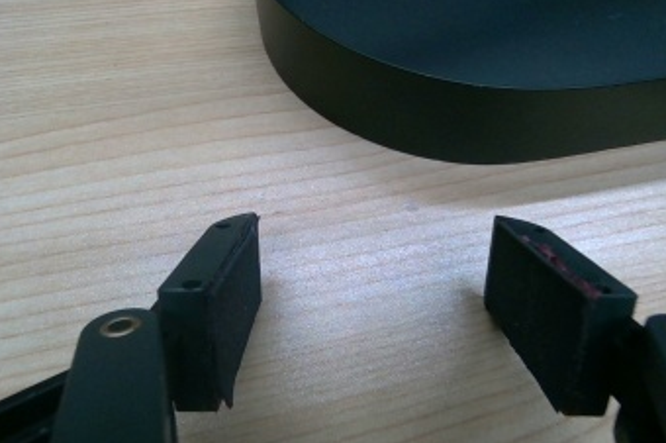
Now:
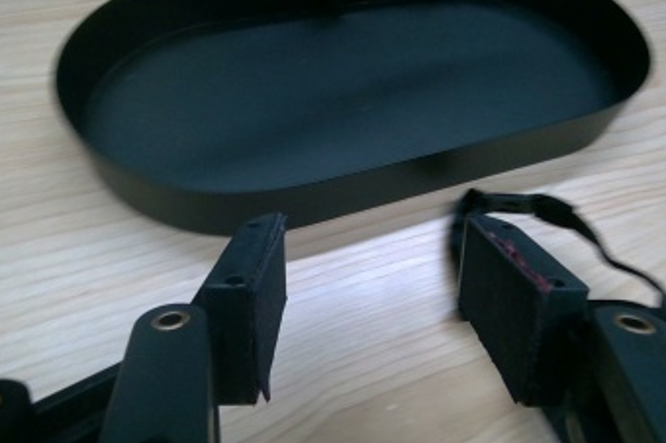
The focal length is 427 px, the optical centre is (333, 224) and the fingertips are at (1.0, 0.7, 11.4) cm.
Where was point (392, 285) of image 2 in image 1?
out of view
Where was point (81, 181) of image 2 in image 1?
[264, 79]
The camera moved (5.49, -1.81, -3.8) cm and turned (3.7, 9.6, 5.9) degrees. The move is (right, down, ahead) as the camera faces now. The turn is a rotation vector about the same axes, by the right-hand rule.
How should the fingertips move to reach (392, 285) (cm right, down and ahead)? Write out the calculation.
In image 1: out of view, so can't triangulate
Estimated depth ≈ 16.6 cm
Right of the camera = (x - centre x) · depth / focal length = (392 - 333) · 16.6 / 427 = 2.3 cm
Down from the camera = (y - centre y) · depth / focal length = (285 - 224) · 16.6 / 427 = 2.4 cm
From the fingertips = (right, down, depth) - fingertips = (2.3, 2.4, 16.6) - (1.0, 0.7, 11.4) = (1.3, 1.7, 5.2) cm
Is that point where the fingertips would close? no
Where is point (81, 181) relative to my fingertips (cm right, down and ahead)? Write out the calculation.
In image 1: (264, 79)
Lens distortion: small
Corrected for the turn = (264, 79) rotated by (-3.7, -9.6, -5.9) degrees = (176, 115)
Parallax in x = 176 - 81 = 95 px
Pixels from centre = 176 - 333 = -157 px
Depth = (focal length · move right - pixels from centre · move ahead) / parallax = (427 · 5.49 - (-157) · (-3.8)) / 95 = (2344.23 - 596.6) / 95 = 1747.63 / 95 = 18.4 cm
Right of the camera = (x - centre x) · depth / focal length = (81 - 333) · 18.4 / 427 = -10.9 cm
Down from the camera = (y - centre y) · depth / focal length = (181 - 224) · 18.4 / 427 = -1.9 cm
From the fingertips = (right, down, depth) - fingertips = (-10.9, -1.9, 18.4) - (1.0, 0.7, 11.4) = (-11.9, -2.6, 7.0) cm
Is that point where the fingertips would close? no
